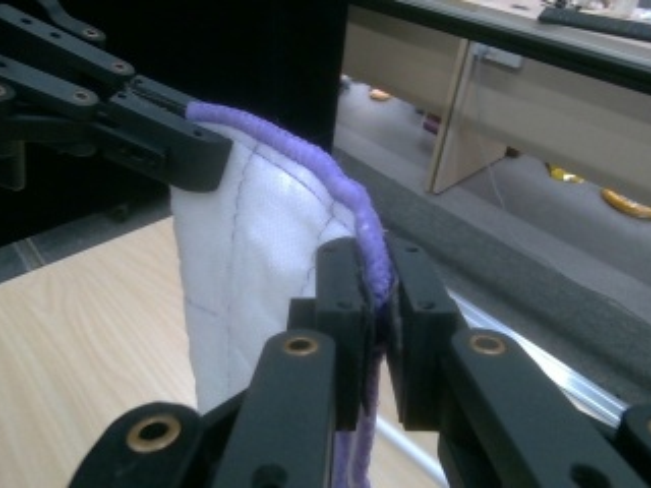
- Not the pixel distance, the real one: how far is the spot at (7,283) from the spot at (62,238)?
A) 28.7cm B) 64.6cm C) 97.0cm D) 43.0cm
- C
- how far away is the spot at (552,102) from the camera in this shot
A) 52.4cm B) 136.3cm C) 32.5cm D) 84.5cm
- B
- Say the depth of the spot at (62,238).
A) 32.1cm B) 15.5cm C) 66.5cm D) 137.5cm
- D
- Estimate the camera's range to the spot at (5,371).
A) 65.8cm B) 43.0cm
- B
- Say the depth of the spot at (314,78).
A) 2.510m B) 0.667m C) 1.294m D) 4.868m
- C
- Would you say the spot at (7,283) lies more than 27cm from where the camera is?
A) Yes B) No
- A
